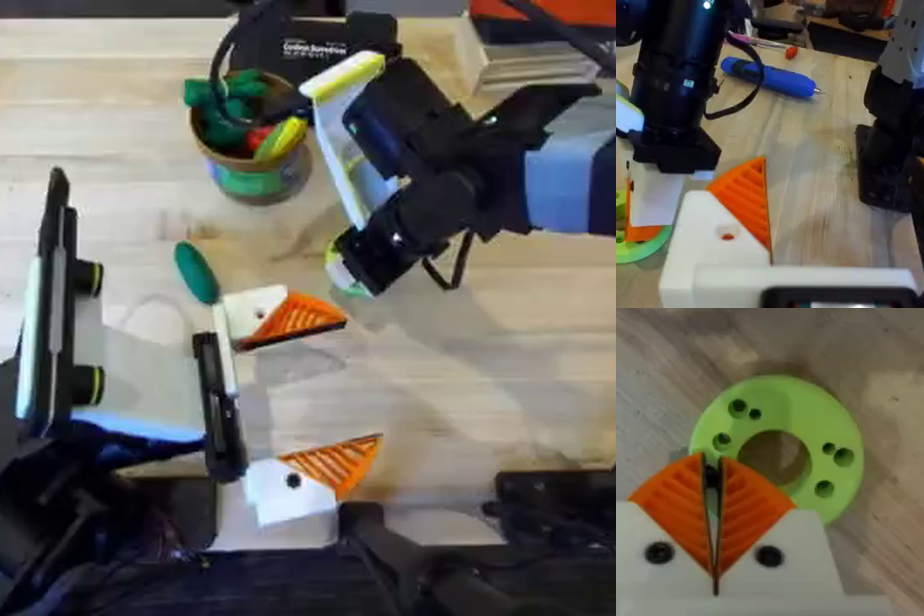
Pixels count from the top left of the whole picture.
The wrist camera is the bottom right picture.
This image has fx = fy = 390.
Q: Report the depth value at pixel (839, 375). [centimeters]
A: approximately 20.7 centimeters
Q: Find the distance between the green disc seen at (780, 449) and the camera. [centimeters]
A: approximately 21.6 centimeters
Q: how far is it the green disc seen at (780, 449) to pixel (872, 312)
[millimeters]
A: approximately 81 millimeters
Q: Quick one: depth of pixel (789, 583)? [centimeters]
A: approximately 13.4 centimeters
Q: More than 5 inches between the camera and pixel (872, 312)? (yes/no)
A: yes
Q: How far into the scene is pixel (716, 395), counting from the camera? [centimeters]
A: approximately 20.7 centimeters
